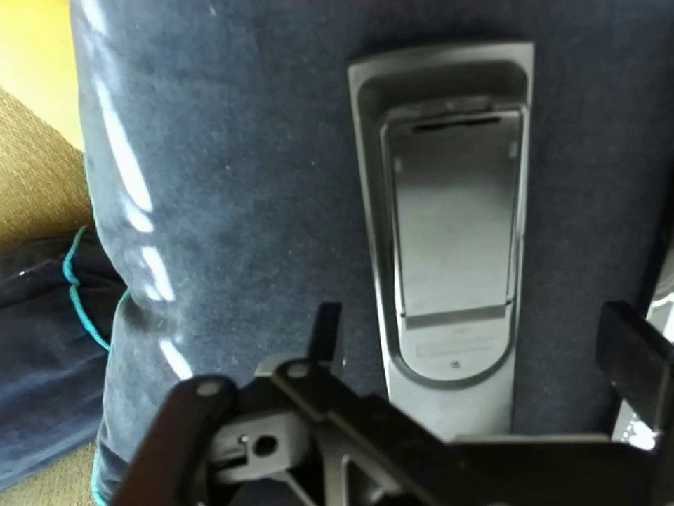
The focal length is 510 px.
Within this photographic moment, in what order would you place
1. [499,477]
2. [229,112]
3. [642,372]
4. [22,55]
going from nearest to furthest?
1. [499,477]
2. [642,372]
3. [229,112]
4. [22,55]

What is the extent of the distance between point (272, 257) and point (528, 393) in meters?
0.122

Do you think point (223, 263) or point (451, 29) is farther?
point (223, 263)

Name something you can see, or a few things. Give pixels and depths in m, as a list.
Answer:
- dark remote [458,232]: 0.150 m

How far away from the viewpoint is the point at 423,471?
3.10 inches

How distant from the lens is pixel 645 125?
0.152 m

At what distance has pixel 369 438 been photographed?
8.8 centimetres

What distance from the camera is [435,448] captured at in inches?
3.34

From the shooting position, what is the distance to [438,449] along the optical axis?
84 millimetres

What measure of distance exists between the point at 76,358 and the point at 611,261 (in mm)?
383

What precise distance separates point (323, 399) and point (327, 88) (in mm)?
90

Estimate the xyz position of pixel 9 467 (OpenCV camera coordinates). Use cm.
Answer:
(-26.5, 17.5, 44.2)

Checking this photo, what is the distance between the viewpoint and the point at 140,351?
231 millimetres

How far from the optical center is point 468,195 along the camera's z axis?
14.4 cm

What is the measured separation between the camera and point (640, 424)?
0.206m

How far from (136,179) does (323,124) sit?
2.88 inches

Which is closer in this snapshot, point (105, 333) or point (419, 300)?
point (419, 300)

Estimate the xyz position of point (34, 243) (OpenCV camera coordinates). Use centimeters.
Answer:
(-24.3, -0.8, 43.9)
